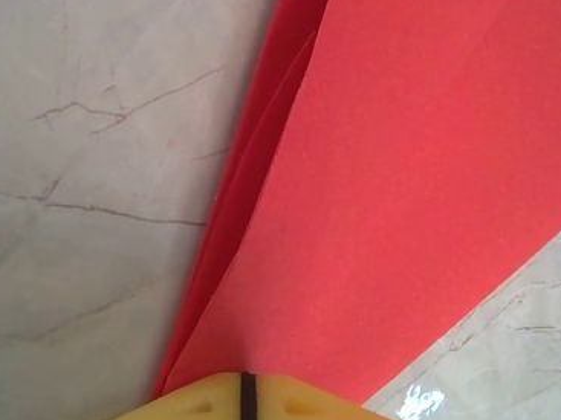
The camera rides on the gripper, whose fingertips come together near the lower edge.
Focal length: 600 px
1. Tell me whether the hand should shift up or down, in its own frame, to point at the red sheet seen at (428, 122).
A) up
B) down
A
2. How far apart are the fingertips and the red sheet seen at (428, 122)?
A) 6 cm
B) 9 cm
A
